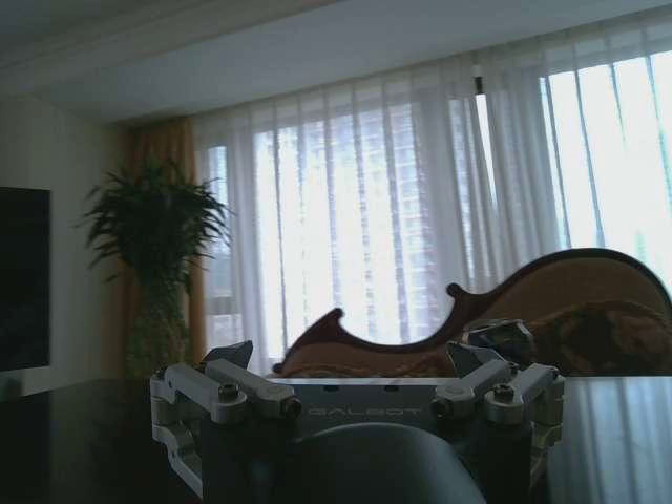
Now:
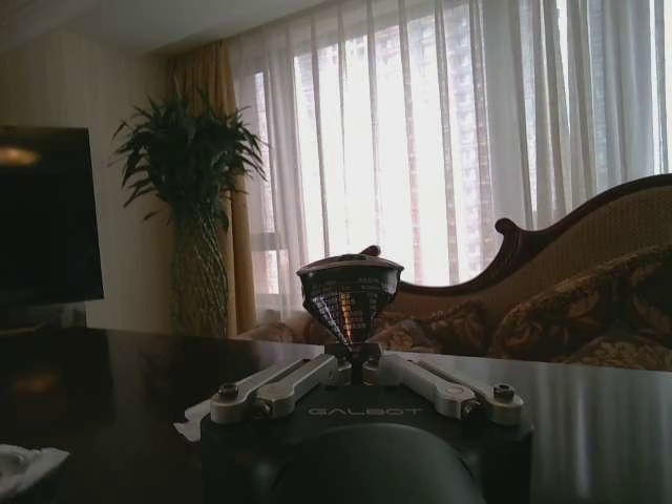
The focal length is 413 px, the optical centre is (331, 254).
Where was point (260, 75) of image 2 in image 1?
[222, 149]
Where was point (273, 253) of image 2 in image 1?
[229, 317]
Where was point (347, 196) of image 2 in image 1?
[304, 263]
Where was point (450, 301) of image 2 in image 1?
[411, 357]
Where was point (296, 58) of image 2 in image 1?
[258, 136]
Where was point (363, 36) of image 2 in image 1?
[320, 123]
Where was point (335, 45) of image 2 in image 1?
[294, 129]
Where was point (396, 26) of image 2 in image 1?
[350, 118]
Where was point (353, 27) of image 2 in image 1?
[311, 115]
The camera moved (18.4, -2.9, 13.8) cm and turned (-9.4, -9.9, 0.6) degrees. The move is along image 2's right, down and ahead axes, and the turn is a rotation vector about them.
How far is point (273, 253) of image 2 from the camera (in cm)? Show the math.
In image 1: (229, 317)
Lens distortion: small
Corrected for the turn = (229, 317) rotated by (9.4, 9.9, -0.6) degrees = (303, 248)
Parallax in x = 303 - 273 = 30 px
Pixels from centre = 303 - 331 = -28 px
Depth = (focal length * move right - pixels from centre * move ahead) / parallax = (413 * 18.4 - (-28) * 13.8) / 30 = (7599.2 - (-386.4)) / 30 = 7985.6 / 30 = 266.2 cm
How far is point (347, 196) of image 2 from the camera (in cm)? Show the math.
In image 1: (304, 263)
Lens distortion: small
Corrected for the turn = (304, 263) rotated by (9.4, 9.9, -0.6) degrees = (376, 194)
Parallax in x = 376 - 347 = 29 px
Pixels from centre = 376 - 331 = 45 px
Depth = (focal length * move right - pixels from centre * move ahead) / parallax = (413 * 18.4 - 45 * 13.8) / 29 = (7599.2 - 621) / 29 = 6978.2 / 29 = 240.6 cm
